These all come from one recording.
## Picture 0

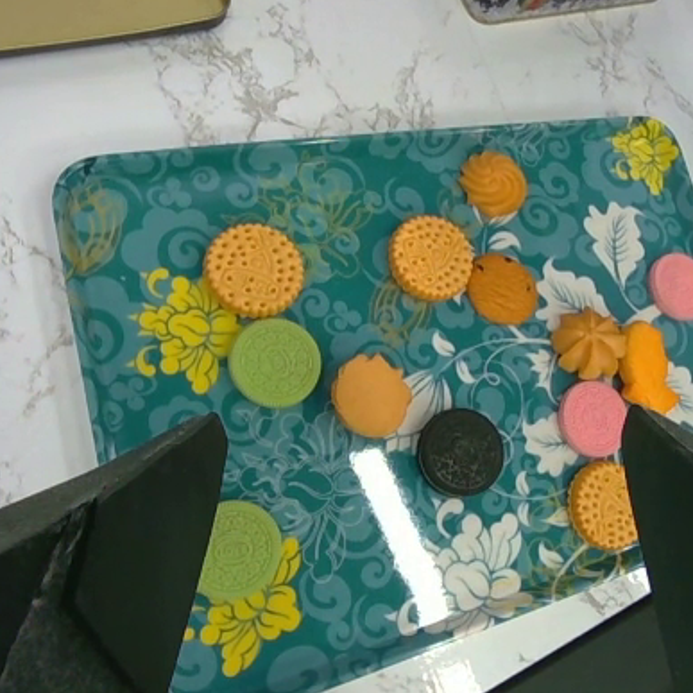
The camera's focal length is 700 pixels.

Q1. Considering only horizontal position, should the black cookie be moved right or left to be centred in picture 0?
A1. Left.

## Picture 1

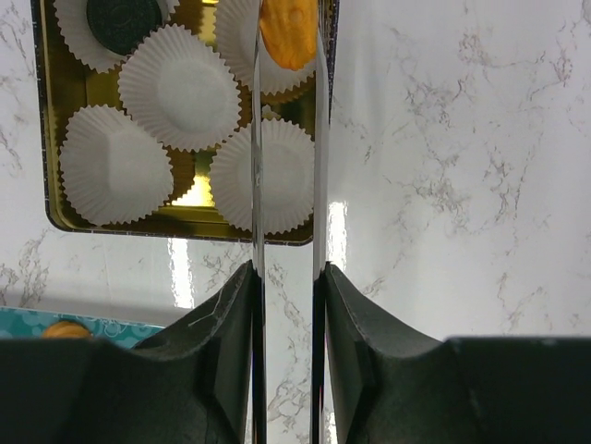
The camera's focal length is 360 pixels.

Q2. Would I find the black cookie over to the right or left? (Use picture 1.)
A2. Left.

